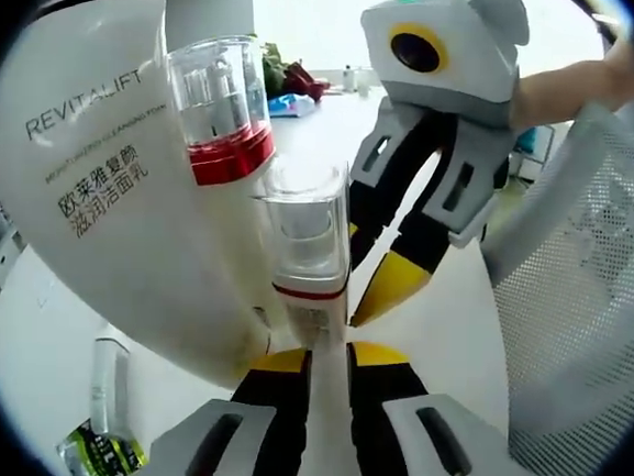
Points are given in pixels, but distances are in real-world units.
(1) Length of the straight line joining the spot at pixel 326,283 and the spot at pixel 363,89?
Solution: 45.4 inches
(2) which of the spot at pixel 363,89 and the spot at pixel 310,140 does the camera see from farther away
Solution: the spot at pixel 363,89
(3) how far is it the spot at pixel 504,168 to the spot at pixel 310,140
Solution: 16.4 inches
